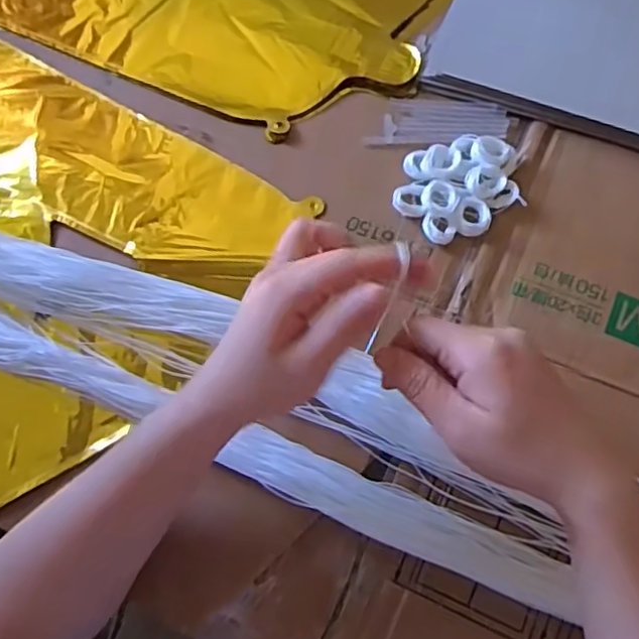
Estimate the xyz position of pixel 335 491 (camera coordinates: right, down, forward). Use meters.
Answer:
(0.010, 0.107, 0.402)

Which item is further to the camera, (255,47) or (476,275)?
(255,47)

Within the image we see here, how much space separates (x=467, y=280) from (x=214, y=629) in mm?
276

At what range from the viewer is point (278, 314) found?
302mm

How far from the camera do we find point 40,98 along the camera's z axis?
0.517 metres

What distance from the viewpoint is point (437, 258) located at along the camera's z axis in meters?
0.457

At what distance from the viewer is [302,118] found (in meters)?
0.504

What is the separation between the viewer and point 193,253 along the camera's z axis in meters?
0.467

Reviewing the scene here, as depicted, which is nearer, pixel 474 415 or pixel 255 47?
pixel 474 415

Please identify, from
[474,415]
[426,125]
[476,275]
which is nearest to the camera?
[474,415]

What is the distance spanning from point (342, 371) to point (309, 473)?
0.219ft

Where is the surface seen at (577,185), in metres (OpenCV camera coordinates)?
(0.187, -0.097, 0.476)

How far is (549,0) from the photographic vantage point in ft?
1.718

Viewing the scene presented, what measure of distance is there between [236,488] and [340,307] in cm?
17.2

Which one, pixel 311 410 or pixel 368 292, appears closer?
pixel 368 292

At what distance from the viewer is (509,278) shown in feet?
1.472

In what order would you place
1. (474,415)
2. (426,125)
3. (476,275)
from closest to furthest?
(474,415) → (476,275) → (426,125)

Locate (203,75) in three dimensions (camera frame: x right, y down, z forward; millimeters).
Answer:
(-93, -195, 516)

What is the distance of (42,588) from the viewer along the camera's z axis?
345 mm

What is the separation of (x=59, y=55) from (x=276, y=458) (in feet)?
1.281

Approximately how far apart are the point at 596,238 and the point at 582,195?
0.117 ft

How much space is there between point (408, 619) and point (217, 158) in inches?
13.35

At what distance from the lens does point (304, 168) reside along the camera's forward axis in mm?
485
